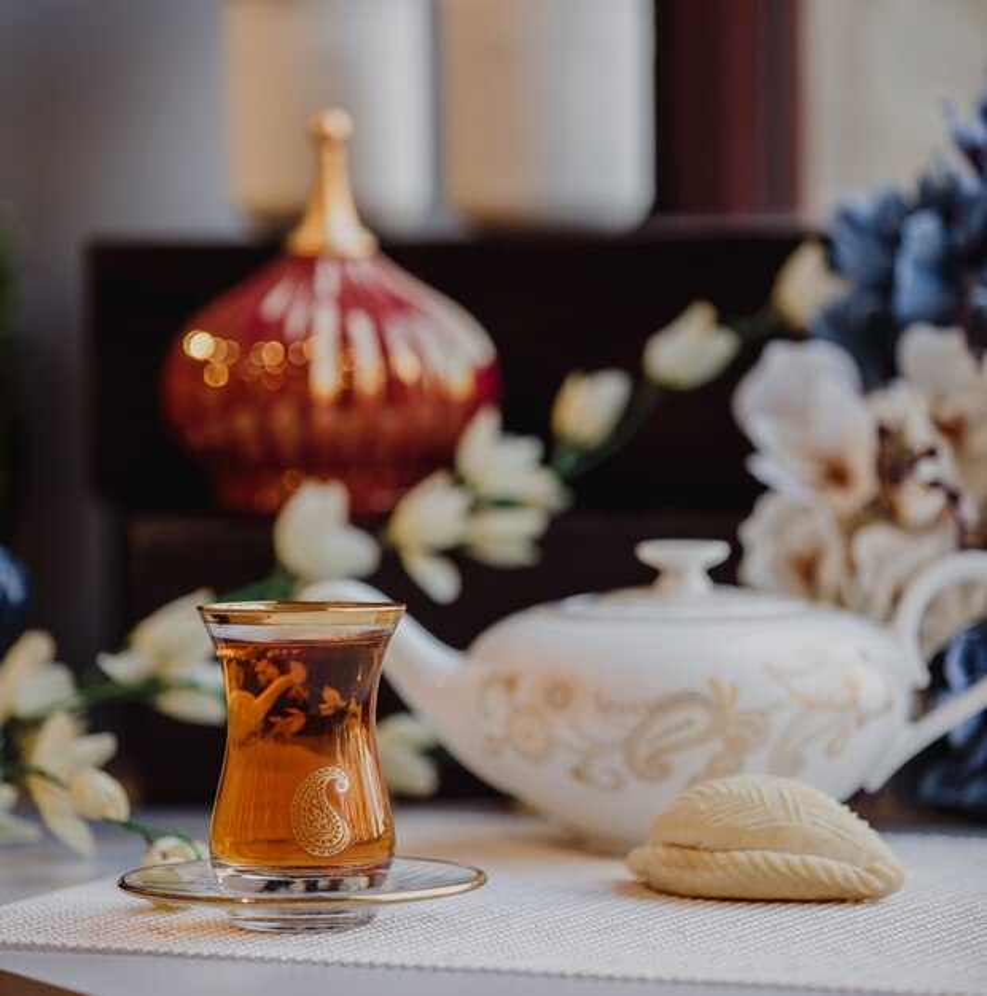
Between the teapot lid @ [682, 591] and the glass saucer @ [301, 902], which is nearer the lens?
Going with the glass saucer.
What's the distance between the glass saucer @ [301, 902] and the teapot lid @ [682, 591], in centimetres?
roughly 23 cm
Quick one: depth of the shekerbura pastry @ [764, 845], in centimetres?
The shekerbura pastry @ [764, 845] sits about 98 cm away.
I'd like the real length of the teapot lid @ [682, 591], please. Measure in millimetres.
Approximately 93 mm.
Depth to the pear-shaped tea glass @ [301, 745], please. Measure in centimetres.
93 cm.
